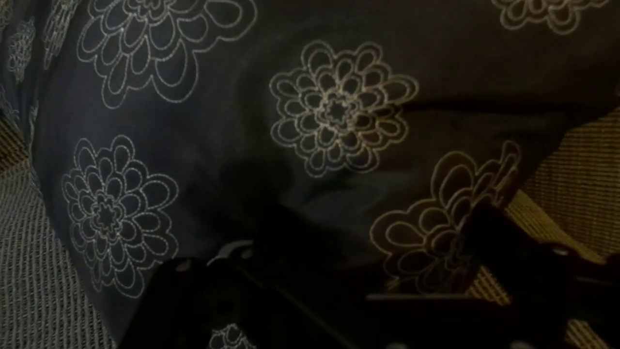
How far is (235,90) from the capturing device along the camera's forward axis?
13.4cm

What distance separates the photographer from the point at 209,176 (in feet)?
0.47

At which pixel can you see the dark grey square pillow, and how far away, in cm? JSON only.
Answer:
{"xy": [339, 107], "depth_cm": 12.5}

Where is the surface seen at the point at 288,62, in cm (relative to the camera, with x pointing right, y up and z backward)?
(-0.8, 4.1, -12.9)

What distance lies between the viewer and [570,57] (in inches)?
4.99

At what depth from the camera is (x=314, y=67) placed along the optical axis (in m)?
0.13

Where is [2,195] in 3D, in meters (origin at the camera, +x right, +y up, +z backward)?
(-0.306, -0.019, -0.352)

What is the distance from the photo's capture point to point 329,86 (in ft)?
0.41

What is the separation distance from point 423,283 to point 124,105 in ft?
0.48

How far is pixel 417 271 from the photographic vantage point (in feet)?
0.44

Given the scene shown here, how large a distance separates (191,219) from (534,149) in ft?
0.46

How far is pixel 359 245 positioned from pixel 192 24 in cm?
10.7

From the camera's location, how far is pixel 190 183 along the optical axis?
0.478ft

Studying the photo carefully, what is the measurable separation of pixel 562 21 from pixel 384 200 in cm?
8.8

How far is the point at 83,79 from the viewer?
172 mm

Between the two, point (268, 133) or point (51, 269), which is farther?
point (51, 269)

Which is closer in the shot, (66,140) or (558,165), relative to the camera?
(66,140)
